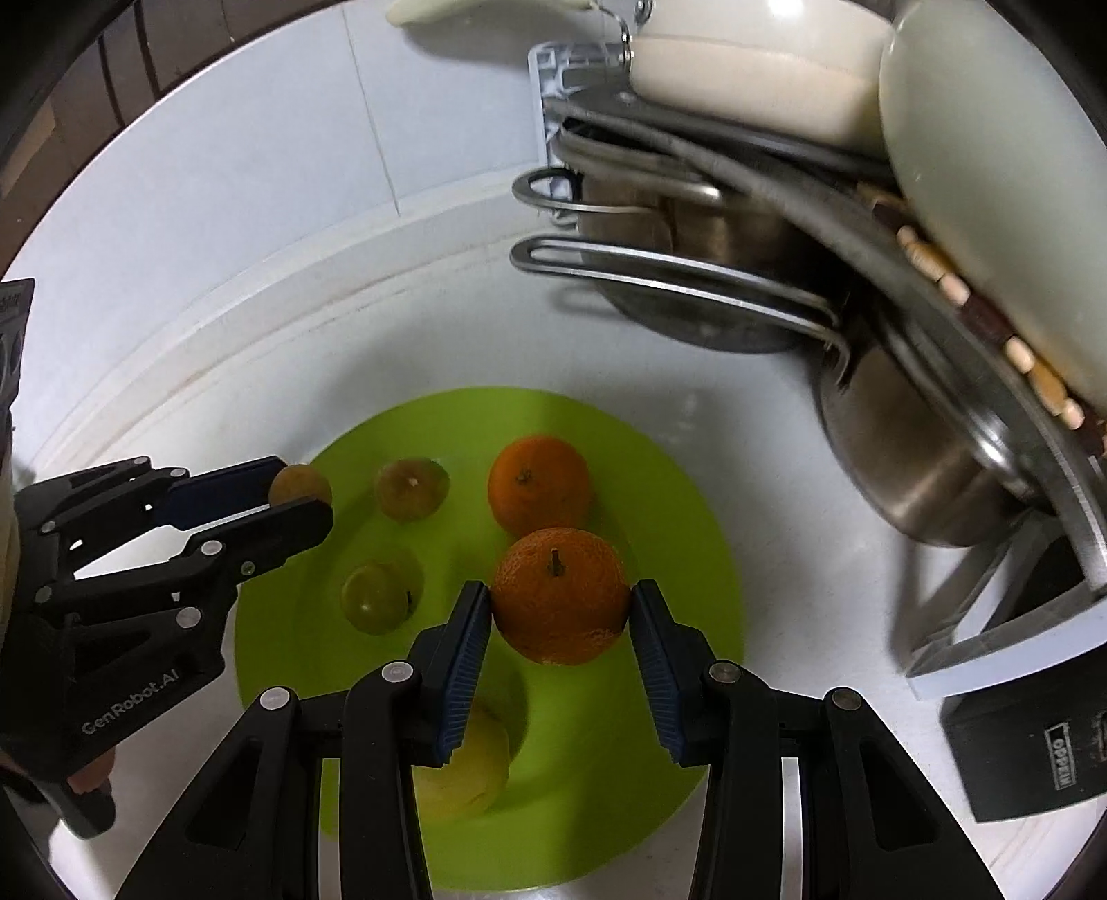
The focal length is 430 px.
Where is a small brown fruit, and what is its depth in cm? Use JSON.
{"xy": [410, 489], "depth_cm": 17.2}
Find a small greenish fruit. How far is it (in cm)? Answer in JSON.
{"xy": [378, 597], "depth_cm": 14.7}
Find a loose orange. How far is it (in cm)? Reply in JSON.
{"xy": [538, 485], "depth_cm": 15.4}
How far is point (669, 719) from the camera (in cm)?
7.1
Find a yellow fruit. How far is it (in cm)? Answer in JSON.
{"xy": [464, 762], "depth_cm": 10.0}
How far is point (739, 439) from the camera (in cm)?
20.4
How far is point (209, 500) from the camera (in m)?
0.117
